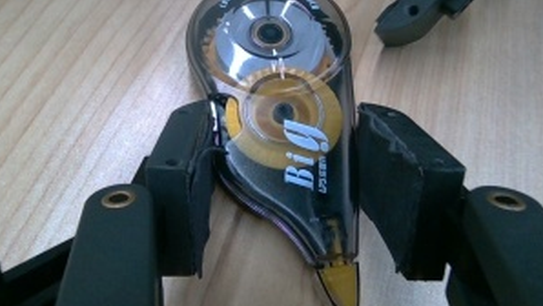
- Say the depth of the surface at (286, 13). Give it in centimetres.
- Approx. 10.7 centimeters.
- what depth is the correction tape @ (279, 119) at
Give it in centimetres.
- Approx. 9.3 centimeters.
- Is the surface at (430, 277) or is the surface at (502, 121) the farther one from the camera?
- The surface at (502, 121).
- Which is closer to where the photo was taken from, the surface at (376, 193) or the surface at (523, 6)?
- The surface at (376, 193).
- closer one? the surface at (139, 62) / the surface at (237, 181)
- The surface at (237, 181).
